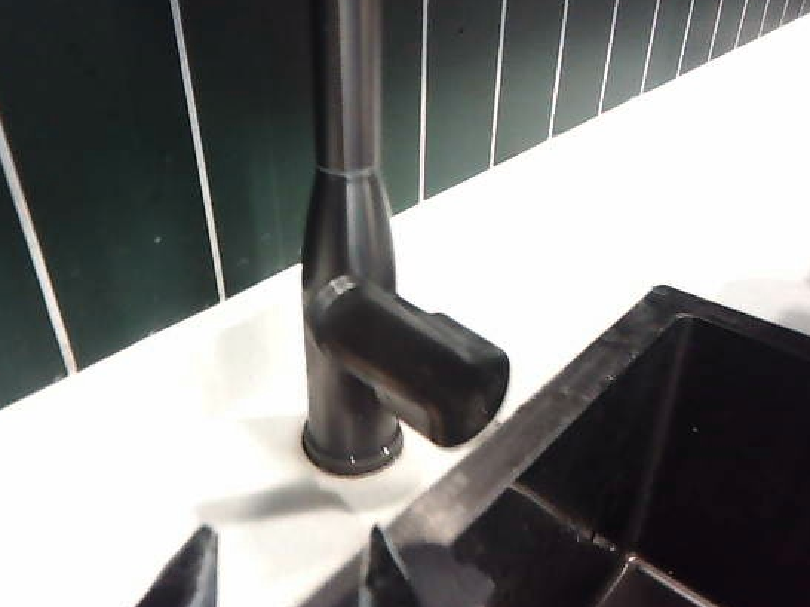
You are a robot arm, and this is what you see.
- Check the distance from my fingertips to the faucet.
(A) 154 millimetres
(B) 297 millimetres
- A
